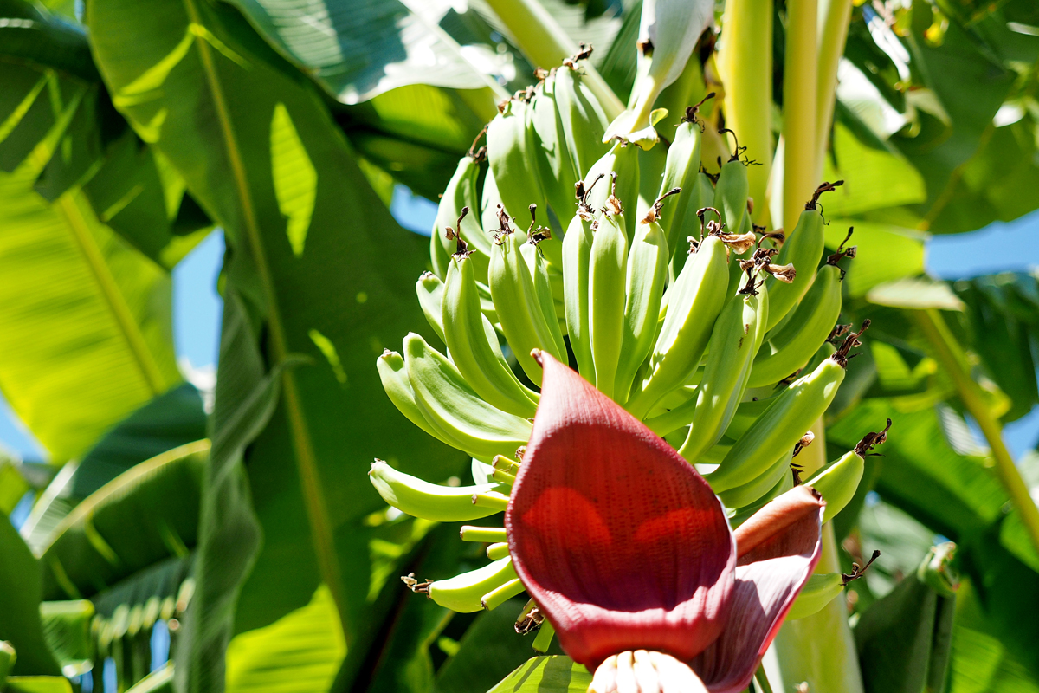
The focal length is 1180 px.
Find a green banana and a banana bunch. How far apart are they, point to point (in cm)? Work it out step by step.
Green banana: at (607, 293), depth: about 73.6 cm
Banana bunch: at (615, 321), depth: about 74.0 cm
Gap across the image: about 1.8 cm
Depth gap = 74.0 - 73.6 = 0.4 cm
Distance = sqrt(gap across the image^2 + depth gap^2) = sqrt(1.8^2 + 0.4^2) = 1.8 cm
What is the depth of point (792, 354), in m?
0.81
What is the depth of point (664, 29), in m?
0.91
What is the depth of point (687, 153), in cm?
82.8
